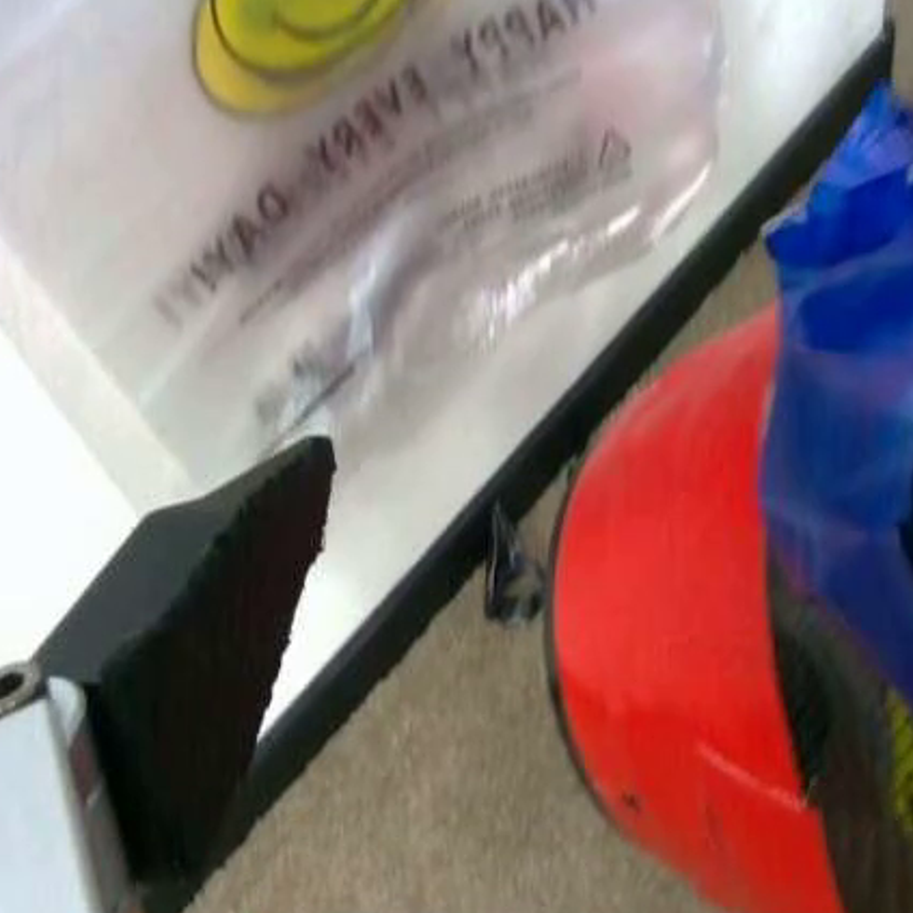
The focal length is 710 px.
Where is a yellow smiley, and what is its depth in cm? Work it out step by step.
Position in the image: (294, 5)
Endpoints: (197, 26), (396, 26)
Size in pixels = 396 - 197 = 199 px
Physical size ≈ 8.5 cm
Depth = focal length * physical size / size in pixels = 710 * 8.5 / 199 = 30.3 cm
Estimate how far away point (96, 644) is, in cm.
7.4
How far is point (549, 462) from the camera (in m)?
0.60
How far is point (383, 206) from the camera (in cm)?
36.2
